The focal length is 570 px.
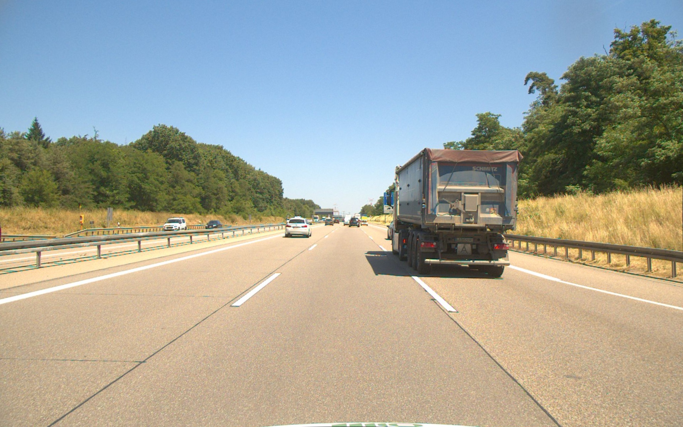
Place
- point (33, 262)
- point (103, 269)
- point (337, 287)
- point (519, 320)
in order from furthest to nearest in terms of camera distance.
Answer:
point (33, 262)
point (103, 269)
point (337, 287)
point (519, 320)

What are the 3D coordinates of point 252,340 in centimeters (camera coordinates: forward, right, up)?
(710, -117, -154)

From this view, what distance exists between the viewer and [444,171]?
46.5 ft

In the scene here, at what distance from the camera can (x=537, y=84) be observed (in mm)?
78598

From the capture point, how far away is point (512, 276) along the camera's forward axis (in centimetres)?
1522

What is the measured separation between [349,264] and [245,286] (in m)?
6.82

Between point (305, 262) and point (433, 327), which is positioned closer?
point (433, 327)

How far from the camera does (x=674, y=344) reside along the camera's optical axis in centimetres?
731

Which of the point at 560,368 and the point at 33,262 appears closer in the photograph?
the point at 560,368

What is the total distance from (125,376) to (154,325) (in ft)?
8.97

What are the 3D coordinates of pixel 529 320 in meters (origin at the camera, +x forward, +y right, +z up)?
(8.95, 2.83, -1.63)

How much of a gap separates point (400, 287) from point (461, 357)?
6439 millimetres

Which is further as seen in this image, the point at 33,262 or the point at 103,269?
the point at 33,262

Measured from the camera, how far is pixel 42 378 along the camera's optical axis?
5321 mm

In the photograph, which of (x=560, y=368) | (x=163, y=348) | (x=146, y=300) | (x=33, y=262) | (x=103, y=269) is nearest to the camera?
(x=560, y=368)

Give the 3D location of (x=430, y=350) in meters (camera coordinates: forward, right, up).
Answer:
(6.69, 0.97, -1.56)

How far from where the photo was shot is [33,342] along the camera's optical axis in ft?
22.3

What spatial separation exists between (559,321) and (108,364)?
6.32 meters

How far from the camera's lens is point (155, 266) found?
1719cm

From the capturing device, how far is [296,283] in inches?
524

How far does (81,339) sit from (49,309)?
8.50 ft

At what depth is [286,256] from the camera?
22947 millimetres

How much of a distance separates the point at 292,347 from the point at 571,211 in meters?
30.3
